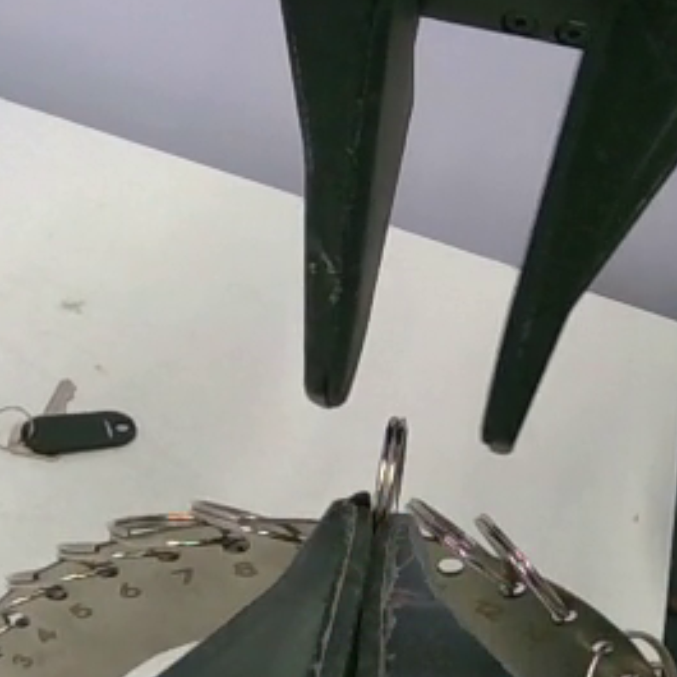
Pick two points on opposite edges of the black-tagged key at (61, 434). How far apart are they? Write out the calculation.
Actual size ~ 4.8 cm
Edges: (18, 437), (133, 430)
Size in the image = sqrt((133 - 18)**2 + (437 - 430)**2) = 115 px
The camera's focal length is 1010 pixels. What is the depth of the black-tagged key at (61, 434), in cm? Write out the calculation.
Distance from the camera = focal length * actual size / size in the image = 1010 * 4.8 / 115 = 42.2 cm
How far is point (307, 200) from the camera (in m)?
0.145
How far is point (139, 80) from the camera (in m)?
0.685
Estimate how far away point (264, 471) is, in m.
0.446
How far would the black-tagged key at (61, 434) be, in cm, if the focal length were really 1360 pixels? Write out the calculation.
Distance from the camera = focal length * actual size / size in the image = 1360 * 4.8 / 115 = 56.8 cm
